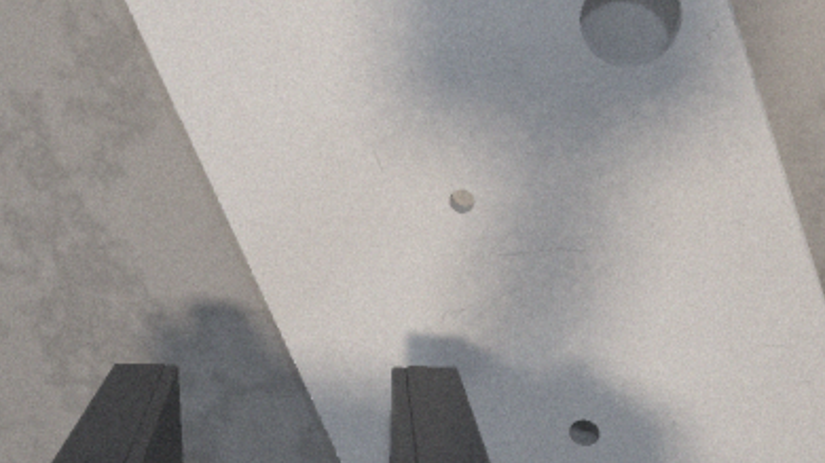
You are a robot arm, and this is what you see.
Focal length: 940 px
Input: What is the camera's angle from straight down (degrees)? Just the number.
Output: 23
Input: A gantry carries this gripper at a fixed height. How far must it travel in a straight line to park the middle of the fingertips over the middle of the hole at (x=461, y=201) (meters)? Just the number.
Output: 0.042
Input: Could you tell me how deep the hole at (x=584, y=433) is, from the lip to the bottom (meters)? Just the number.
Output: 0.006
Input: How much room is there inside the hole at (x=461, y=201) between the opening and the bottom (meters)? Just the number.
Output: 0.004
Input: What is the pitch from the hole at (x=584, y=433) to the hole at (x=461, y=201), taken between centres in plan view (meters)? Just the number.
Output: 0.048
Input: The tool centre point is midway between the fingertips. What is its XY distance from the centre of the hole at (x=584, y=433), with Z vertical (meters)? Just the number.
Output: 0.049
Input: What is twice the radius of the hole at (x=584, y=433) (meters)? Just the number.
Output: 0.005
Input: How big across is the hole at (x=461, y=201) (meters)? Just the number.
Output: 0.004
